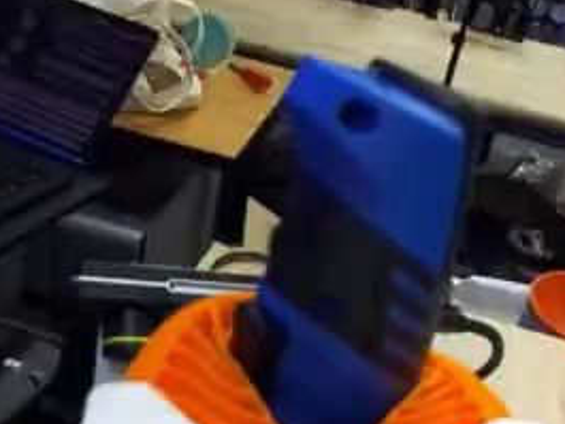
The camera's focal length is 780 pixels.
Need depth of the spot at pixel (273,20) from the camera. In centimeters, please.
238.4 centimeters
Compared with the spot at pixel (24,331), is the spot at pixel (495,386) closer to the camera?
no
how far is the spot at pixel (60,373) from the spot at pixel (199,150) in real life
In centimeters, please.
108.7 centimeters
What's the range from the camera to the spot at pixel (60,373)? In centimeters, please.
32.8 centimeters
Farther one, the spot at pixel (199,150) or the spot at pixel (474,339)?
the spot at pixel (199,150)
